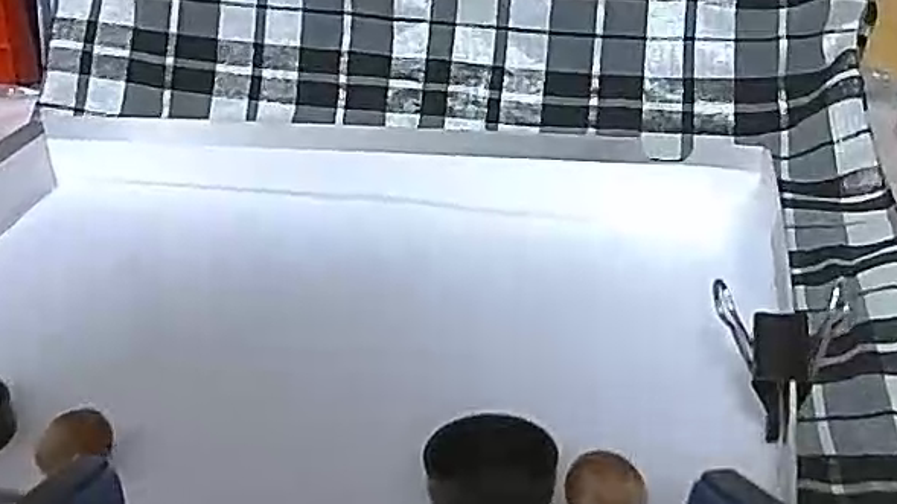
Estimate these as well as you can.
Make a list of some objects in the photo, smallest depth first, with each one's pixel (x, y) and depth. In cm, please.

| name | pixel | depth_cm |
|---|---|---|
| black binder clip | [783, 355] | 28.4 |
| brown wooden ball | [75, 434] | 29.9 |

